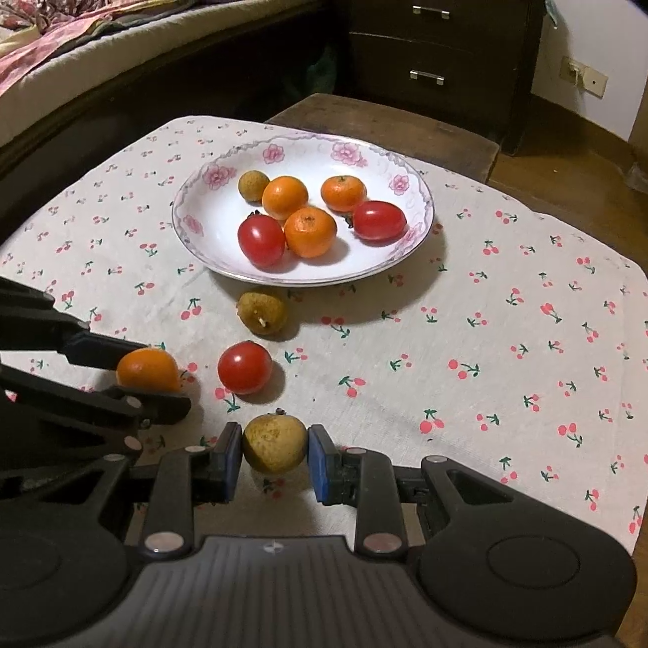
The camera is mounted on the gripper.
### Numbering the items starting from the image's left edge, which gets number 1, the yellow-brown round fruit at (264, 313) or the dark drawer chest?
The yellow-brown round fruit.

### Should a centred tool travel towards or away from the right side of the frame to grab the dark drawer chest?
Towards.

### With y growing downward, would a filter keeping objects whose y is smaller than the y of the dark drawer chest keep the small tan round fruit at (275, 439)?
No.

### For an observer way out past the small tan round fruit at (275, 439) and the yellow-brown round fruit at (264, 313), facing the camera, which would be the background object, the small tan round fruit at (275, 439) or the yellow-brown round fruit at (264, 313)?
The small tan round fruit.

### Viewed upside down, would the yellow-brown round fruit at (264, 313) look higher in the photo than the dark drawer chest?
Yes.

